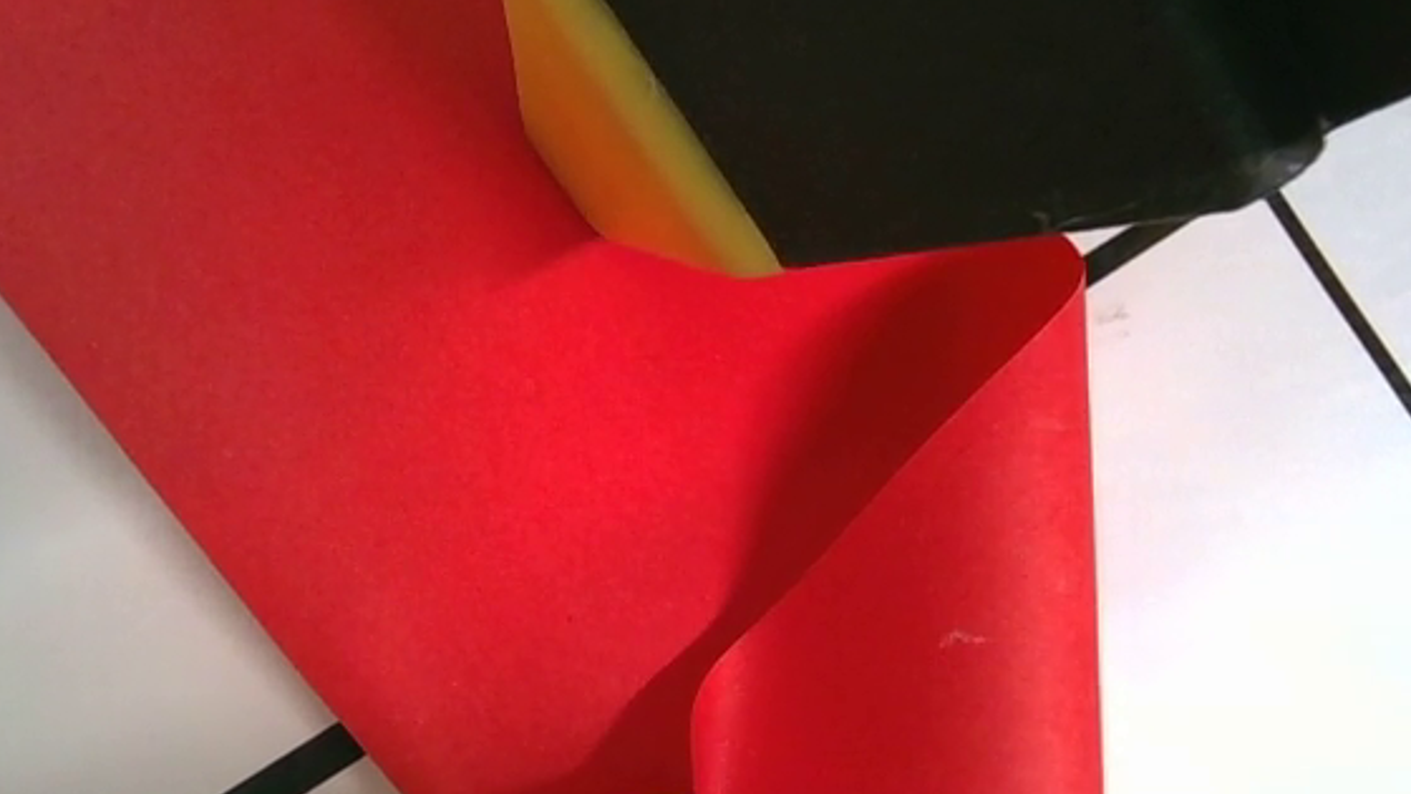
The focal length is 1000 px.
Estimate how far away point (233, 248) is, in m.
0.093
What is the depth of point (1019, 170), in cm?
6.5
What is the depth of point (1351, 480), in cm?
13.8
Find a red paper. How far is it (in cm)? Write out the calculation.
Position in the image: (888, 638)
Opposite edges: (107, 423), (1084, 423)
Span in pixels = 1084 - 107 = 977 px
Actual span: about 10.2 cm
Depth = focal length * actual span / span in pixels = 1000 * 10.2 / 977 = 10.4 cm
